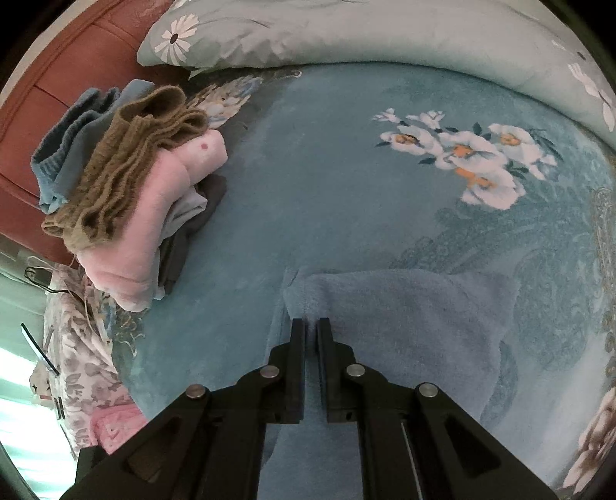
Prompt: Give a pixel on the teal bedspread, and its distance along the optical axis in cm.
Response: (327, 184), 24 cm

